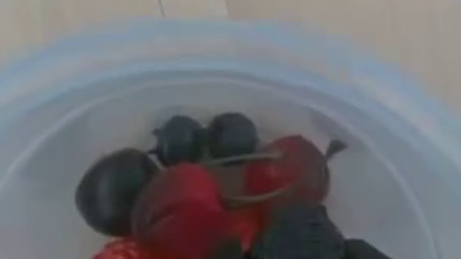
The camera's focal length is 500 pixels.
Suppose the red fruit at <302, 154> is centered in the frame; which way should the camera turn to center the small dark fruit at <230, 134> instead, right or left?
Left
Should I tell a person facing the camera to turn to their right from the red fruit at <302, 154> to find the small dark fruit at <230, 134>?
Yes
